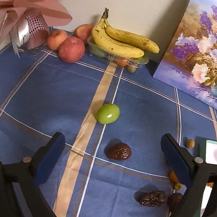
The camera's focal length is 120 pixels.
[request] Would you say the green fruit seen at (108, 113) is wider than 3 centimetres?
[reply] Yes.
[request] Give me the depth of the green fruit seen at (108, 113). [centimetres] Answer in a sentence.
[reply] That's 24.2 centimetres.
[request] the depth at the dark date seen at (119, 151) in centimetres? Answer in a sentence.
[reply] That's 21.1 centimetres.
